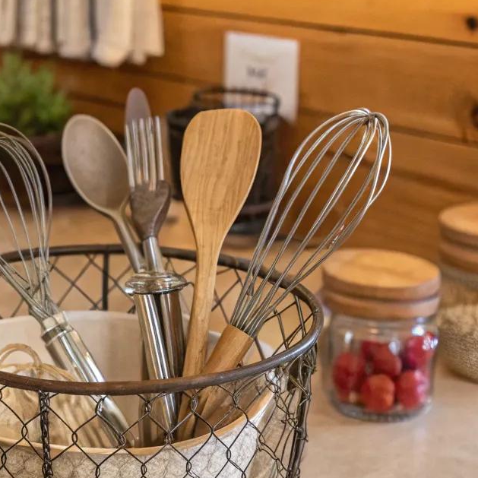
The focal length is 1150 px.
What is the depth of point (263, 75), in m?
1.64
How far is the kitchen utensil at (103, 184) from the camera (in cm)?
91.1
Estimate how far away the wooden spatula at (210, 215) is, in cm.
77.5
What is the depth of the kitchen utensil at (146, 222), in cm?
81.2
